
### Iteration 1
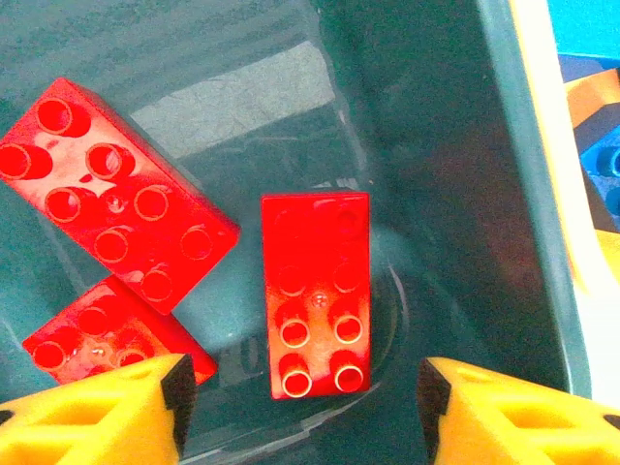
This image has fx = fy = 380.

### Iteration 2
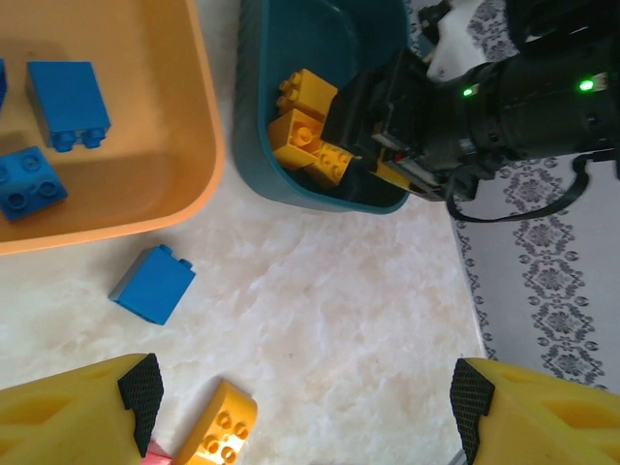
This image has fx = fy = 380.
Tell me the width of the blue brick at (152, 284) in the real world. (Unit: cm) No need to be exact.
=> 4
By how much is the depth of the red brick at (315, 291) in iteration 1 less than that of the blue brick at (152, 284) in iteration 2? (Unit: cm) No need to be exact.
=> 12
